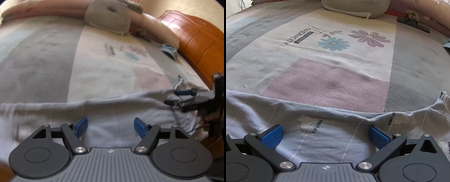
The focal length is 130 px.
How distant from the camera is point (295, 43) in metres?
0.289

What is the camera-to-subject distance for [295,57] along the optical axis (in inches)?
9.71

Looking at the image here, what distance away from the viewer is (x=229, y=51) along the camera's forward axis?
0.889ft

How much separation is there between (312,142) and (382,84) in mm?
141

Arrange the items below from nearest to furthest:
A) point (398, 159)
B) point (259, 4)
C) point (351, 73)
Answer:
point (398, 159) → point (351, 73) → point (259, 4)

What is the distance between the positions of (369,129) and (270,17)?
59.6 centimetres

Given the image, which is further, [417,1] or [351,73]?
[417,1]

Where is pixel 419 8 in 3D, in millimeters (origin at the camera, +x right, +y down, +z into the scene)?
(440, -435, 504)

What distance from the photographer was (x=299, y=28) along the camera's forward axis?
355mm

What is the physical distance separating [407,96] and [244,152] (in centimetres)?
21.6

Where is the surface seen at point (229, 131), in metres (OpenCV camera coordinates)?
(-0.141, 0.053, 0.126)

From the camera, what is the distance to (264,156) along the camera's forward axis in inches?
2.23

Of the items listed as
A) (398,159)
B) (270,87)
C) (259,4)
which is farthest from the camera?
(259,4)

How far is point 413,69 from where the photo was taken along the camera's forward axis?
24.6 centimetres

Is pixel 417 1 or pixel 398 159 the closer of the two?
pixel 398 159

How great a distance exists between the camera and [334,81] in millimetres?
205

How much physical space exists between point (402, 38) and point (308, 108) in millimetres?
355

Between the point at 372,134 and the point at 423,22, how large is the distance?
754mm

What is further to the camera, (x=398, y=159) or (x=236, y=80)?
(x=236, y=80)

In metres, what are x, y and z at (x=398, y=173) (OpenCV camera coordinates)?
(0.029, 0.038, 0.048)

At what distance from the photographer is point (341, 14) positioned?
1.549 ft

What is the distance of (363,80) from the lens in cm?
21.2

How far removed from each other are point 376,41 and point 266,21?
0.432 metres
